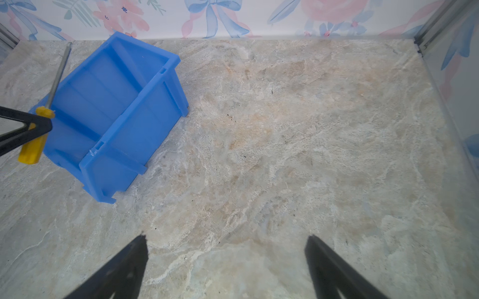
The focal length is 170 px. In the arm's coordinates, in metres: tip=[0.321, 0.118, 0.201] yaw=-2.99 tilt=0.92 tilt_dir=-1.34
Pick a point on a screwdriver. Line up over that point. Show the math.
Screwdriver: at (32, 148)
Spot straight below the gripper: (239, 238)
Gap right in the image ~ -0.256 m
Gap up in the image ~ 0.099 m
Image right, in the arm's axes = (cos(yaw), sin(yaw)) = (cos(-2.99), sin(-2.99)) = (-0.989, -0.151)
Image up, in the arm's axes = (-sin(yaw), cos(yaw)) = (0.151, -0.989)
Move = gap right * image right + gap up * image up = -0.256 * (-0.989, -0.151) + 0.099 * (0.151, -0.989) = (0.268, -0.059) m
New position = tip + move = (0.321, 0.118) + (0.268, -0.059) = (0.589, 0.059) m
Distance to move = sqrt(0.268**2 + (-0.059)**2) = 0.274 m
Lined up to begin with (within 0.02 m)? 0.274 >= 0.02, so no
